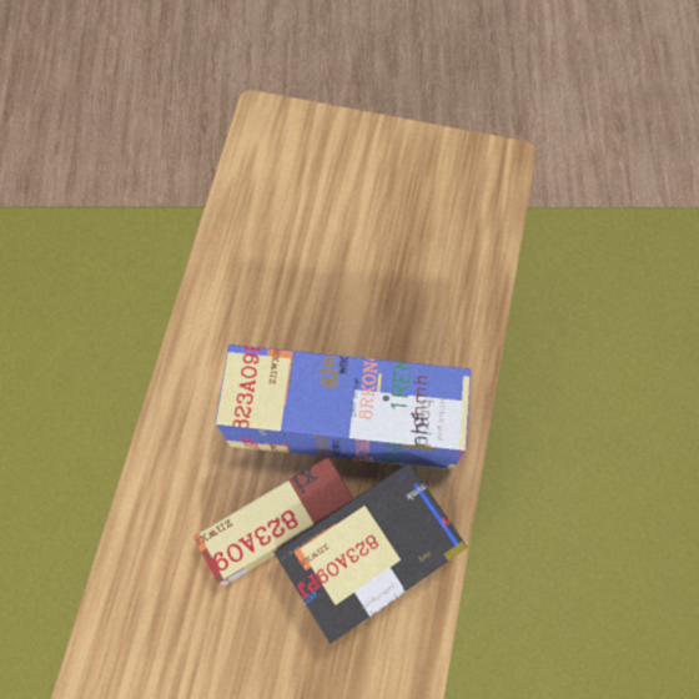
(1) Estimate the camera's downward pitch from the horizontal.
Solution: 71 deg
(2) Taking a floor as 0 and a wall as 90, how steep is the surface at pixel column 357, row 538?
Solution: 0 deg
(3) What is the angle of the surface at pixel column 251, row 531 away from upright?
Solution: 90 deg
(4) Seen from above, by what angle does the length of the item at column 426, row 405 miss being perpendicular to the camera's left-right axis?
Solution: 84 deg
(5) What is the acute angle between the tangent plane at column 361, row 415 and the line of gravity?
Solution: 90 deg
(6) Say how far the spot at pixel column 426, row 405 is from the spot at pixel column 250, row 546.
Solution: 13 centimetres
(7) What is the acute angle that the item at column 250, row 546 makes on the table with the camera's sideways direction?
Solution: 31 deg
